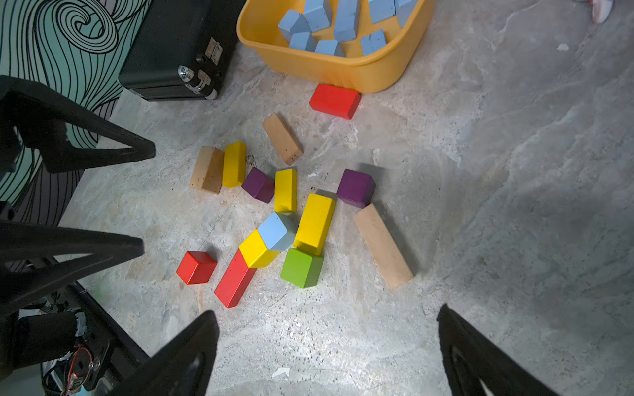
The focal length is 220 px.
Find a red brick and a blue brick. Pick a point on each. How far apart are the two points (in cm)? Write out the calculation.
Red brick: at (335, 101), depth: about 27.8 cm
Blue brick: at (294, 23), depth: about 31.5 cm
Gap in the image plane: about 13.0 cm
Depth gap = 31.5 - 27.8 = 3.7 cm
Straight-line distance = sqrt(gap in the image plane^2 + depth gap^2) = sqrt(13.0^2 + 3.7^2) = 13.5 cm
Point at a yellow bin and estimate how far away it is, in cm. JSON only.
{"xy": [366, 75], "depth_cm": 23.5}
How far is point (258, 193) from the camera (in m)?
0.269
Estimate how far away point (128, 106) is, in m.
0.508
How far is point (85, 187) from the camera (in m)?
0.490
